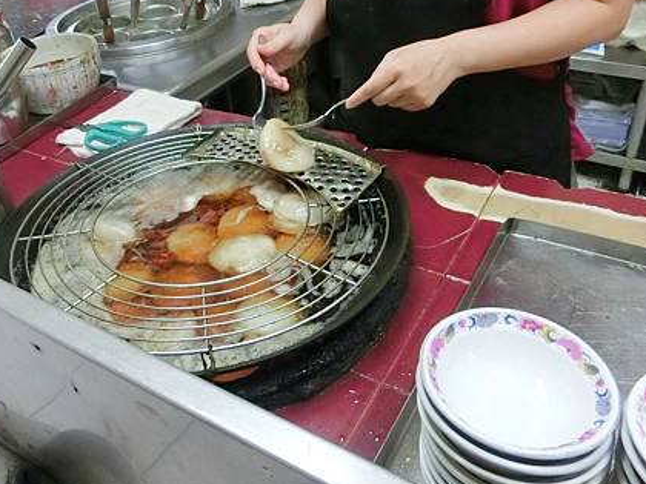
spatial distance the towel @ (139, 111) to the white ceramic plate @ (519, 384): 70.3 cm
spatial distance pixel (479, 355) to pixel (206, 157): 42.4 cm
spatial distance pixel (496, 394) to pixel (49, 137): 75.8 cm
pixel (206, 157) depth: 98.4 cm
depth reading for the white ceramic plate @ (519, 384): 69.9 cm
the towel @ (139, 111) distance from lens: 118.9 cm
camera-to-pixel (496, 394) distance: 69.5 cm
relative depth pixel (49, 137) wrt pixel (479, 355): 46.9 cm
